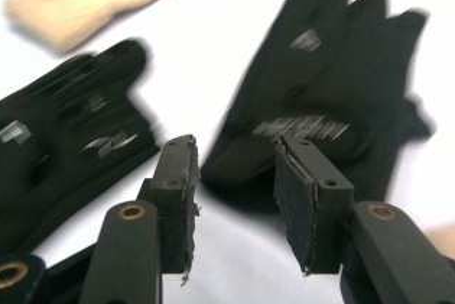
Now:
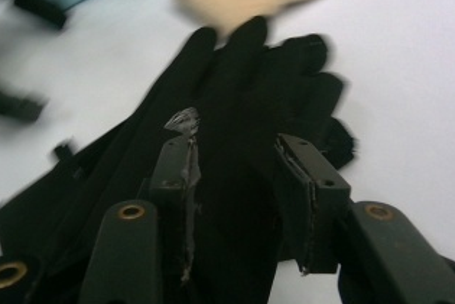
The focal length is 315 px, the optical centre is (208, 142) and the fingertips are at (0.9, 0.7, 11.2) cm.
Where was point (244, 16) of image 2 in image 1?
[71, 28]
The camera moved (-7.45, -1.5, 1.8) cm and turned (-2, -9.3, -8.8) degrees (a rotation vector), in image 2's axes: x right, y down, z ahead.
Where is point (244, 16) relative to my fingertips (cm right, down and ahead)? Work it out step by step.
Same point in image 1: (71, 28)
Lens distortion: small
Without the rotation = (71, 28) rotated by (2, 9.3, 8.8) degrees = (145, 6)
Parallax in x = 145 - 244 = -99 px
Pixels from centre = 145 - 208 = -63 px
Depth = (focal length × move right - pixels from centre × move ahead) / parallax = (315 × (-7.45) - (-63) × 1.8) / (-99) = (-2346.75 - (-113.4)) / (-99) = -2233.35 / (-99) = 22.6 cm
Right of the camera = (x - centre x) × depth / focal length = (244 - 208) × 22.6 / 315 = 2.6 cm
Down from the camera = (y - centre y) × depth / focal length = (16 - 142) × 22.6 / 315 = -9.0 cm
Offset = (right, down, depth) - fingertips = (2.6, -9.0, 22.6) - (0.9, 0.7, 11.2) = (1.7, -9.7, 11.4) cm
If I closed now, would that point be between the fingertips? no
